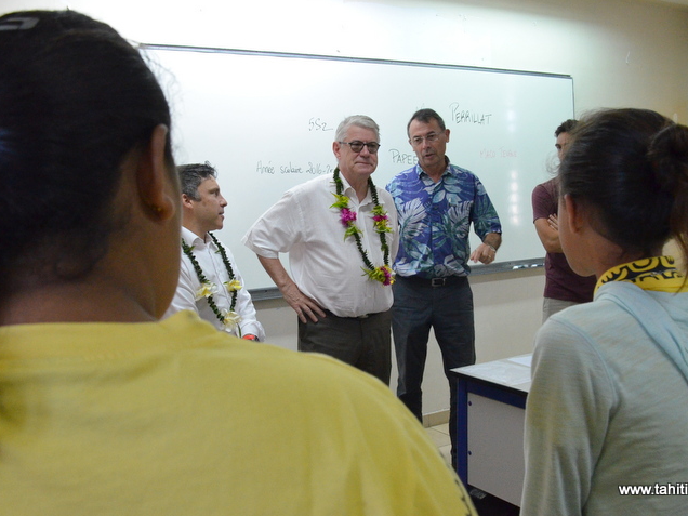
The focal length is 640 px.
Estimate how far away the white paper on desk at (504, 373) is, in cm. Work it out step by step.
Endpoints: (470, 367), (530, 381)
Real size ≈ 23.4 cm
Apparent size = sqrt((530 - 470)^2 + (381 - 367)^2) = 62 px
Distance = focal length * real size / apparent size = 640 * 23.4 / 62 = 241.5 cm
